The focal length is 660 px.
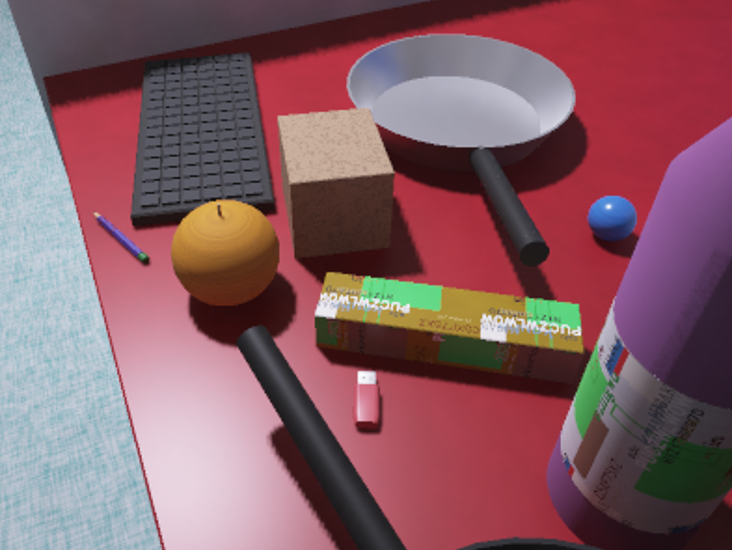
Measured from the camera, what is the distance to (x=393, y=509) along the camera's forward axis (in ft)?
1.370

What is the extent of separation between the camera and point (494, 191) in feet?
1.819

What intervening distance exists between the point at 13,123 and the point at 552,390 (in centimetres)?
184.1

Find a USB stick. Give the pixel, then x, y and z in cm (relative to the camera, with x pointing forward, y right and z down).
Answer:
[366, 401], at (46.0, -0.1, 8.6)

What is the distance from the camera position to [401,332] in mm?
477

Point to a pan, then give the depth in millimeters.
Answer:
(466, 110), 740 millimeters

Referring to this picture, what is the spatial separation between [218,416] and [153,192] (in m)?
0.247

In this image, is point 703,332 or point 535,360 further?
point 535,360

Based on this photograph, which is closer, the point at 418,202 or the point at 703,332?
the point at 703,332

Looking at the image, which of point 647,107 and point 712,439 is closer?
point 712,439

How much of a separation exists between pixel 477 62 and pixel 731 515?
0.548 metres

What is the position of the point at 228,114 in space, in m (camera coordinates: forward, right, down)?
(0.701, -0.149, -0.173)

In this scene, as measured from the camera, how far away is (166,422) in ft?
1.492

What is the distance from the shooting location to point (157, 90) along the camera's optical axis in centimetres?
73.5

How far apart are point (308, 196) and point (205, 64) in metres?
0.351

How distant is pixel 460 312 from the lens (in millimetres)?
484

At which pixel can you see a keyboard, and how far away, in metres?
(198, 138), 0.667 metres

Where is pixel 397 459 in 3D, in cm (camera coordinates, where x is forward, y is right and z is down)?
(44.2, 2.0, 12.0)

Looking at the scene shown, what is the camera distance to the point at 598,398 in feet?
1.135

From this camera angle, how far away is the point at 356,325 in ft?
1.572
